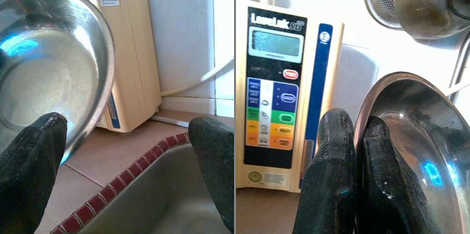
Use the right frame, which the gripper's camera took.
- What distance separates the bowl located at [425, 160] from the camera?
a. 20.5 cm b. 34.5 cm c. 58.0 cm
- a.
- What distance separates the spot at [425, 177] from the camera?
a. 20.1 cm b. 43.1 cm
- a.
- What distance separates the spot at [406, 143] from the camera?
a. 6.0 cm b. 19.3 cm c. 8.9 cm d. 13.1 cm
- b.
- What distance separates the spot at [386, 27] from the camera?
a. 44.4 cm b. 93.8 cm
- a.
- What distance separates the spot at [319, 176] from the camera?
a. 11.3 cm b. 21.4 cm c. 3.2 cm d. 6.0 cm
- d.
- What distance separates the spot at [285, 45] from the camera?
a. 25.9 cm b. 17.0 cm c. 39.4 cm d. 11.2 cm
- a.
